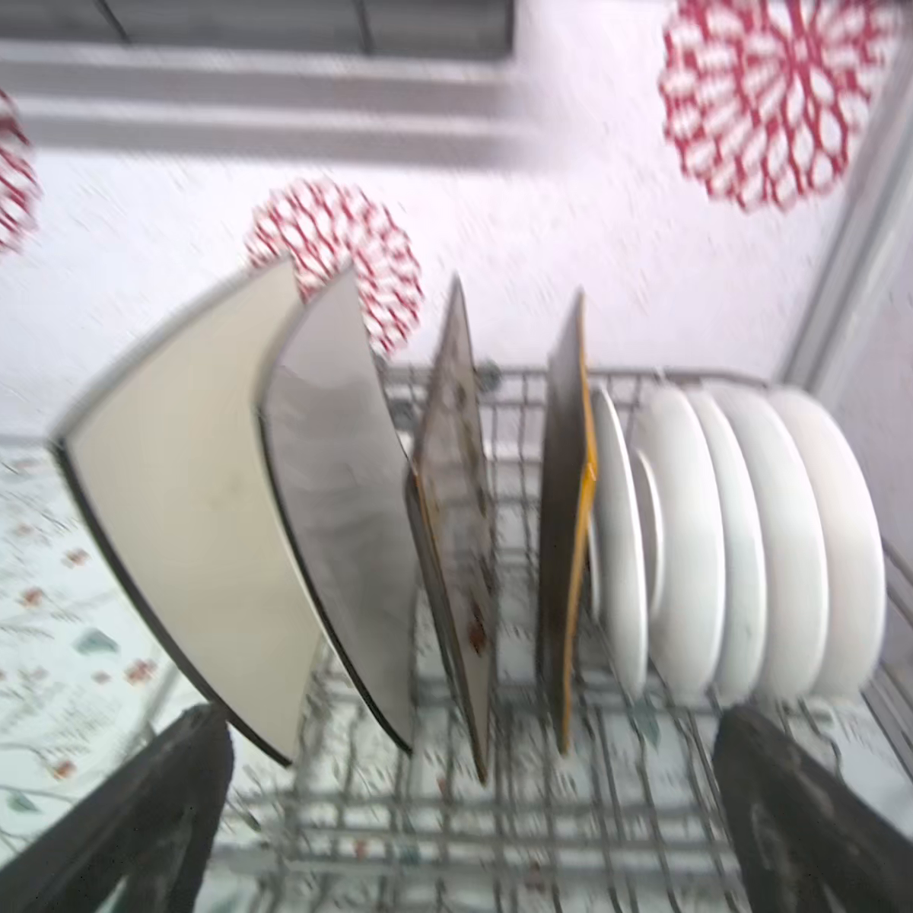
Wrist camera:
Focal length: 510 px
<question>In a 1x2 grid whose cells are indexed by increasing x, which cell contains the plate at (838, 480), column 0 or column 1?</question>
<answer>Column 1</answer>
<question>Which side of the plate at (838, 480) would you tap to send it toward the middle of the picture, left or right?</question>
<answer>Right</answer>
